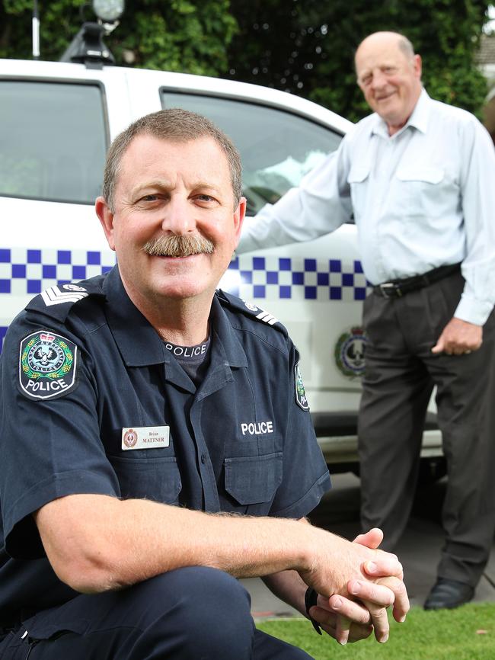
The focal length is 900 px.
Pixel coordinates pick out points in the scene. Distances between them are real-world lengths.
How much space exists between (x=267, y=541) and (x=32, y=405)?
42 cm

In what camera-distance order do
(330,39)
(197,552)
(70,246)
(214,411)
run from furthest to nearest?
1. (330,39)
2. (70,246)
3. (214,411)
4. (197,552)

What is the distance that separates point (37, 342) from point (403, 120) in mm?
2029

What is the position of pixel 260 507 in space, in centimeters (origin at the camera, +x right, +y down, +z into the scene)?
(2, 33, 166)

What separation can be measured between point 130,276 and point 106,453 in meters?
0.31

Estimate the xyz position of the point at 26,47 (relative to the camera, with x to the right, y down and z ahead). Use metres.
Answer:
(-2.25, -2.87, 9.15)

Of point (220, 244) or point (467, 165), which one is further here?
point (467, 165)

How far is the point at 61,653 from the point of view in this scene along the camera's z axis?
54.2 inches

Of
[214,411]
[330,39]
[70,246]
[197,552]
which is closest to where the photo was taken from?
[197,552]

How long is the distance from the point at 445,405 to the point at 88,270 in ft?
4.18

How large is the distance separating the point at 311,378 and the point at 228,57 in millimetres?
8529

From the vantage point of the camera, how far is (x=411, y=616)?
2.78m

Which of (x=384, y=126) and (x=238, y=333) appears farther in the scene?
(x=384, y=126)

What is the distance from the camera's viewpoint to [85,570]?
129 centimetres

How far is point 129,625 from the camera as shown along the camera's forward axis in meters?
1.32

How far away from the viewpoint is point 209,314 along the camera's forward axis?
1.69 m

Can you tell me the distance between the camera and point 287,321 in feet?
10.4

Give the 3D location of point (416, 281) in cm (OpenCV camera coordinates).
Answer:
(56, -16, 301)

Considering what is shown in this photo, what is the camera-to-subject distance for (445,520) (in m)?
3.07

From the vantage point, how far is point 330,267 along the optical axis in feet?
10.7

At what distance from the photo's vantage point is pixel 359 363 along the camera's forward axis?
3344 mm

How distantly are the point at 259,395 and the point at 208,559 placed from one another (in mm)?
422

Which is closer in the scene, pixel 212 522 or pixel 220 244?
pixel 212 522
